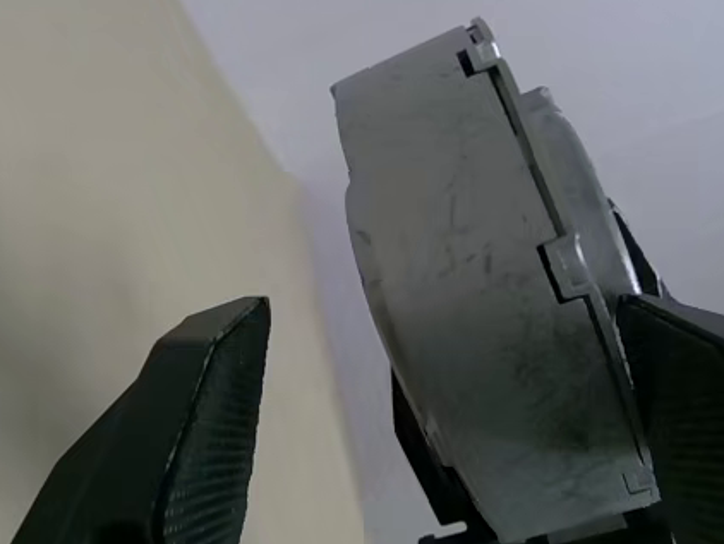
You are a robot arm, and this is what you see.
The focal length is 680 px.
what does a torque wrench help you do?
it lets you tighten a bolt or nut to a set amount of torque so it's not too loose or too tight.
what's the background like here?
plain, pale white and cream surfaces
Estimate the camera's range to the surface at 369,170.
101 mm.
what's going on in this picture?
a scuffed, silvery-grey metal-looking part with black bits at its edges sits between two dark gripper fingers, with a plain pale background behind it.
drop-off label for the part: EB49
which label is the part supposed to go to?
it's supposed to go to EB49.
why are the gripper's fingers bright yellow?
they aren't, they're black
